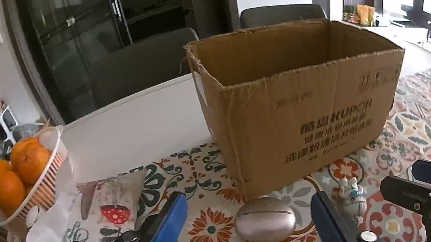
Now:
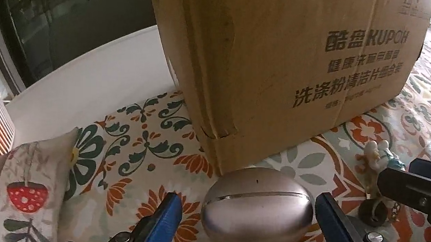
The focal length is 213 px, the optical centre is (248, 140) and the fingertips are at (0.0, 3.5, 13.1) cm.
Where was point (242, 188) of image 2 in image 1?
[256, 208]
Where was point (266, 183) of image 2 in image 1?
[270, 206]
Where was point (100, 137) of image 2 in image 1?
[160, 174]
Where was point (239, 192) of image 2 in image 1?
[255, 210]
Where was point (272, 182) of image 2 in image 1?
[273, 206]
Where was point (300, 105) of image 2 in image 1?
[290, 161]
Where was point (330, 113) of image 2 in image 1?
[314, 162]
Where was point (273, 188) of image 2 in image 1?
[274, 209]
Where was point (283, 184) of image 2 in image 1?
[280, 206]
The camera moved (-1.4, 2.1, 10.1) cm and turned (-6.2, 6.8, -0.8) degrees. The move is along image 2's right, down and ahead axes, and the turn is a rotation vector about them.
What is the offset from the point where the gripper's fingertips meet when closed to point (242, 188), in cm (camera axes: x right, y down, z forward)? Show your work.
In image 1: (256, 208)
Lens distortion: too large to triangulate
Estimated depth ≈ 11.4 cm
Right of the camera = (x − centre x) × depth ÷ focal length = (242 − 248) × 11.4 ÷ 213 = -0.3 cm
Down from the camera = (y − centre y) × depth ÷ focal length = (188 − 140) × 11.4 ÷ 213 = 2.6 cm
Offset = (right, down, depth) − fingertips = (-0.3, 2.6, 11.4) − (0.0, 3.5, 13.1) = (-0.3, -0.9, -1.7) cm
Between the fingers? maybe
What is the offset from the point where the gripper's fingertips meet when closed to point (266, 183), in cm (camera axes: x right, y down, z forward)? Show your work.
In image 1: (270, 206)
Lens distortion: small
With the camera's turn undone = (270, 206) rotated by (6.2, -6.8, 0.8) degrees = (244, 181)
Shift in x = 244 − 266 = -22 px
Pixels from centre = 244 − 248 = -4 px
Depth = (focal length × move right − pixels from centre × move ahead) ÷ shift = (213 × (-1.4) − (-4) × 10.1) ÷ (-22) = (-298.2 − (-40.4)) ÷ (-22) = -257.8 ÷ (-22) = 11.7 cm
Right of the camera = (x − centre x) × depth ÷ focal length = (266 − 248) × 11.7 ÷ 213 = 1.0 cm
Down from the camera = (y − centre y) × depth ÷ focal length = (183 − 140) × 11.7 ÷ 213 = 2.4 cm
Offset = (right, down, depth) − fingertips = (1.0, 2.4, 11.7) − (0.0, 3.5, 13.1) = (1.0, -1.1, -1.4) cm
Between the fingers? maybe
